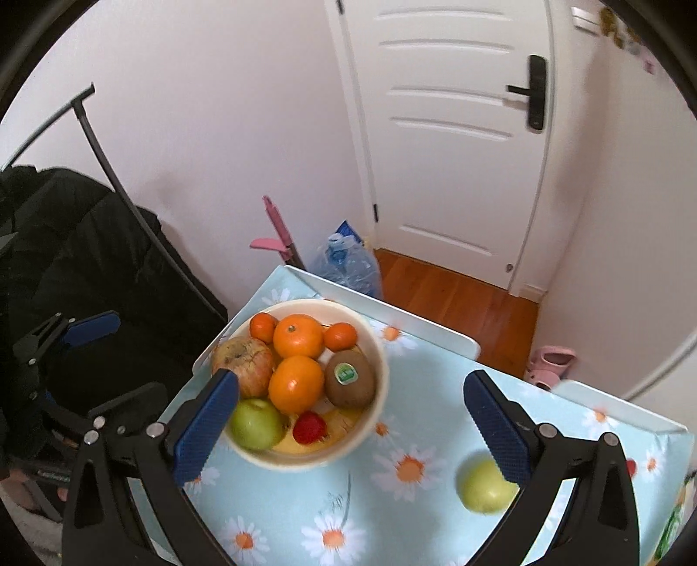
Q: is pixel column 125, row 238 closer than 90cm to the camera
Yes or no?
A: yes
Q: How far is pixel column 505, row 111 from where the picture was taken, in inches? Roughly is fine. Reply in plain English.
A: Looking through the camera, pixel column 505, row 111 is about 25in away.
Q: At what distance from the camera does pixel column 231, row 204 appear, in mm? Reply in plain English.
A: Pixel column 231, row 204 lies at roughly 722mm from the camera.
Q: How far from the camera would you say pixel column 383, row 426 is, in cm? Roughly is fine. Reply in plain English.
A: From the viewpoint of this photo, pixel column 383, row 426 is 25cm away.
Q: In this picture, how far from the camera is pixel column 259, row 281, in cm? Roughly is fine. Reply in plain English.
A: Pixel column 259, row 281 lies at roughly 94cm from the camera.
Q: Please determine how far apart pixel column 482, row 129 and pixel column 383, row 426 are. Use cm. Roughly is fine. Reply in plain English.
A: The real-world distance between pixel column 482, row 129 and pixel column 383, row 426 is approximately 98cm.
